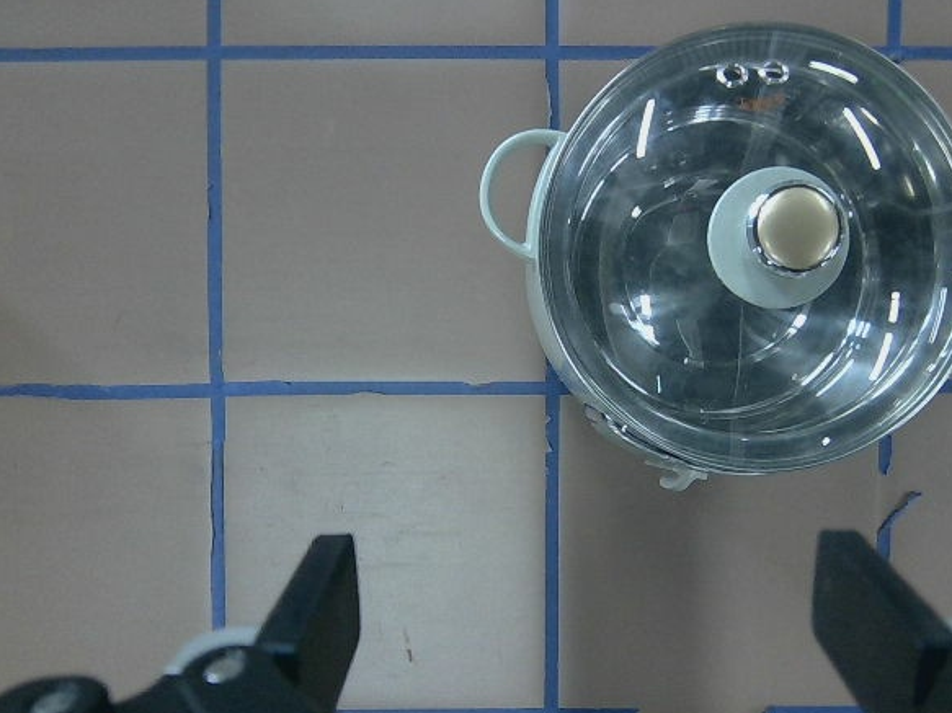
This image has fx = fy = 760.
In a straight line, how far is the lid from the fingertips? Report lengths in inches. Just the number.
9.1

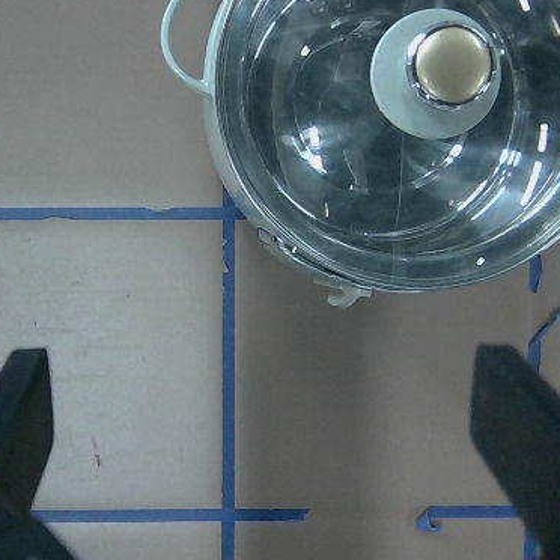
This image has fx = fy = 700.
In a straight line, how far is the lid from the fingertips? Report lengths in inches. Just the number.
9.1

